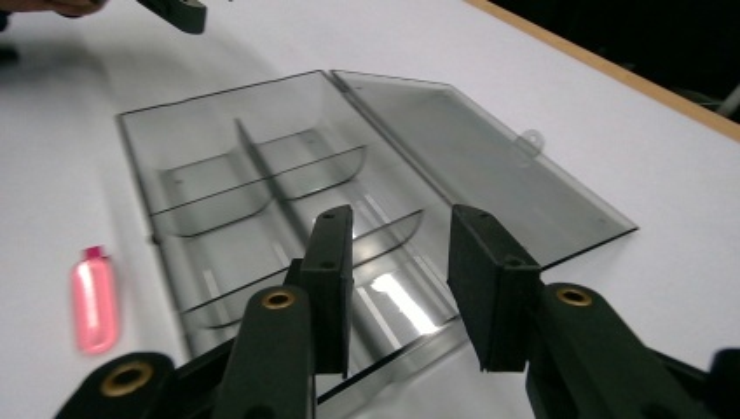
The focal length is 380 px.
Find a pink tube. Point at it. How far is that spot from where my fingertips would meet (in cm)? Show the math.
Where the fingertips would meet: pixel (399, 231), depth ≈ 11.2 cm
Pink tube: pixel (93, 283), depth ≈ 17.6 cm
Forward = object depth - fingertip depth = 17.6 - 11.2 = 6.4 cm
Right of the fingertips ≈ -13.7 cm
Down from the fingertips ≈ 2.8 cm
Total distance = √(forward² + right² + down²) = √(6.4² + (-13.7)² + 2.8²) = 15.4 cm
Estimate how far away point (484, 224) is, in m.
0.088
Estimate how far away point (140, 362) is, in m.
0.056
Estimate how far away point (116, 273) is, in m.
0.190
